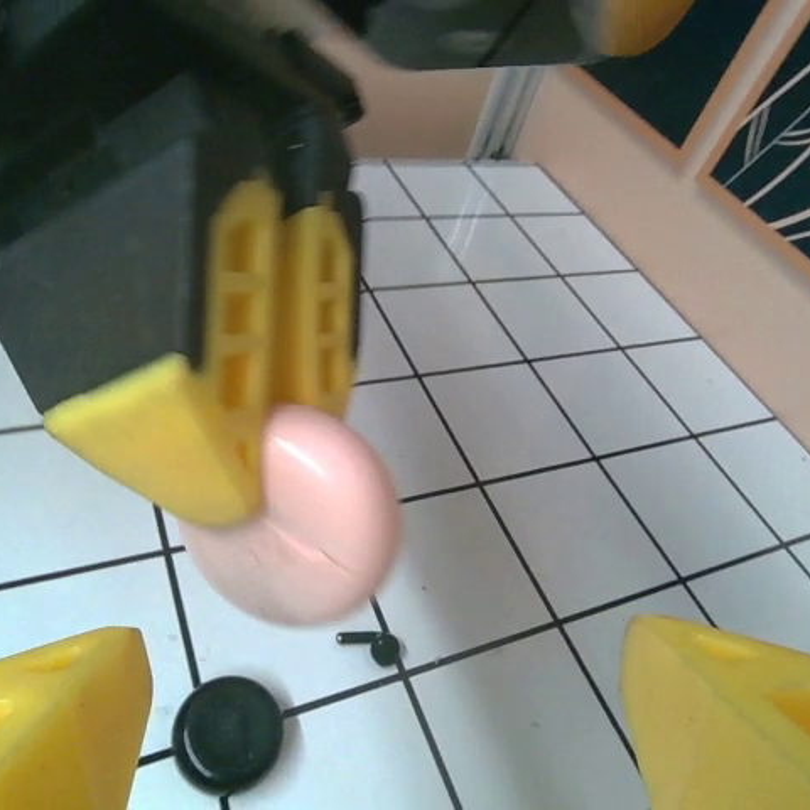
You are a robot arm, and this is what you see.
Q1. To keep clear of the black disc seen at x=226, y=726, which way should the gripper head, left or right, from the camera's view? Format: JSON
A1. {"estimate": "right"}

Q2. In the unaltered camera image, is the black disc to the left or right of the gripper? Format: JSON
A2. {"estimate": "left"}

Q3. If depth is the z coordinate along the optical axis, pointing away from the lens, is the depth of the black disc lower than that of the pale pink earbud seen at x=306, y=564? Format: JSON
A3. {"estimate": "no"}

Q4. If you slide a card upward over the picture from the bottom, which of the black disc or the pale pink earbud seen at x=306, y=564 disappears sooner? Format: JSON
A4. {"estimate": "the black disc"}

